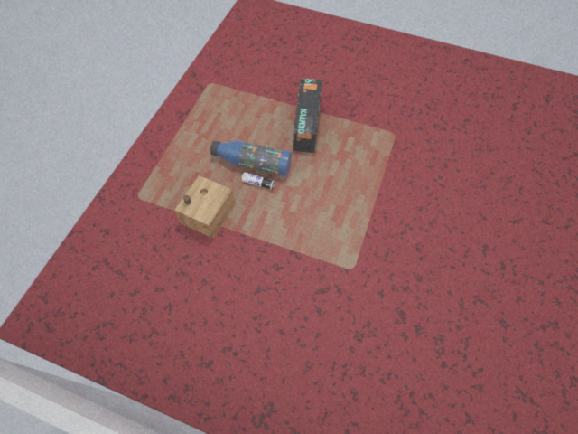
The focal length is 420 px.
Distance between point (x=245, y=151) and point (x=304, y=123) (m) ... 0.134 m
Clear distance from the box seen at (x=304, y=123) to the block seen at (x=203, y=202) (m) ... 0.172 m
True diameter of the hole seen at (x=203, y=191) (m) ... 0.015 m
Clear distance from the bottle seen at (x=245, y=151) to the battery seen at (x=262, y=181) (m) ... 0.011 m
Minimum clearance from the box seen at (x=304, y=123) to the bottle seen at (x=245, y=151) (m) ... 0.027 m
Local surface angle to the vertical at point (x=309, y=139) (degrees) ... 0°
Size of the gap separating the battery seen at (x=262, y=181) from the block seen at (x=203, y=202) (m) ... 0.049 m
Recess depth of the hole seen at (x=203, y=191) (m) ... 0.008 m
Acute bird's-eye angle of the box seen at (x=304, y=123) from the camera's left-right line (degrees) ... 83°
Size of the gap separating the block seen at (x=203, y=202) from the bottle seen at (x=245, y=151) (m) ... 0.070 m
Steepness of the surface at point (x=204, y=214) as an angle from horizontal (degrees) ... 0°
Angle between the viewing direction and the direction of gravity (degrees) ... 29°
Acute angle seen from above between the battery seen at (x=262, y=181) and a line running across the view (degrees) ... 19°
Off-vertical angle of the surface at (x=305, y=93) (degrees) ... 90°
